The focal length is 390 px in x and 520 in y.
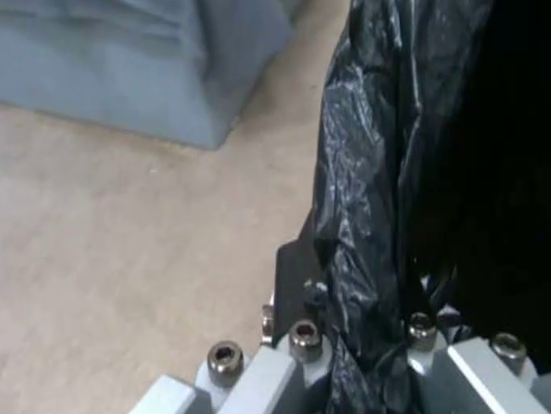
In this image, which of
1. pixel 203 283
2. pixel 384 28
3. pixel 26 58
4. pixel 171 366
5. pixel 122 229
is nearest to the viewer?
pixel 384 28

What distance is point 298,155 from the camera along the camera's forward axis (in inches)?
25.34

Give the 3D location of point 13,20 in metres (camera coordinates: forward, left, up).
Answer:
(0.661, 0.426, 0.226)

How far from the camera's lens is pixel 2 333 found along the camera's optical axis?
0.538m

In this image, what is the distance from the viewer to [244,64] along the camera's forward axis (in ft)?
1.881

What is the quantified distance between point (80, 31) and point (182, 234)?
28.3cm

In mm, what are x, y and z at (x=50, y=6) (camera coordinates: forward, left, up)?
(584, 323, 215)

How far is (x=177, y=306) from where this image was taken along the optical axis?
1.715ft

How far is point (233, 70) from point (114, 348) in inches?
12.87

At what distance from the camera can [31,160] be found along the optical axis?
2.406 feet

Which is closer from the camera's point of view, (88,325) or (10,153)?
(88,325)

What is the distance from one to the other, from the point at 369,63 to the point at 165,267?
490 mm

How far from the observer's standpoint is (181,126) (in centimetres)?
66.3

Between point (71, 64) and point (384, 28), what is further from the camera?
point (71, 64)

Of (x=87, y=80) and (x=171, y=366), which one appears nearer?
(x=171, y=366)

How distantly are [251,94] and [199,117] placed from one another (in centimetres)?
14.2

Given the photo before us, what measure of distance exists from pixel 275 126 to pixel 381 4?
57.7 centimetres

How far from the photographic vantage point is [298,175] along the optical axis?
0.623 metres

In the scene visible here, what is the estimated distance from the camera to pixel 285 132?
2.220ft

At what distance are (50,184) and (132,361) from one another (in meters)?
0.340

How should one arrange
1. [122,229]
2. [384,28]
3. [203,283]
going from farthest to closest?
[122,229], [203,283], [384,28]

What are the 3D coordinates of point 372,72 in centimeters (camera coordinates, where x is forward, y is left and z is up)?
(11.4, -2.8, 2.9)

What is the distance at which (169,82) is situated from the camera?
0.614 meters
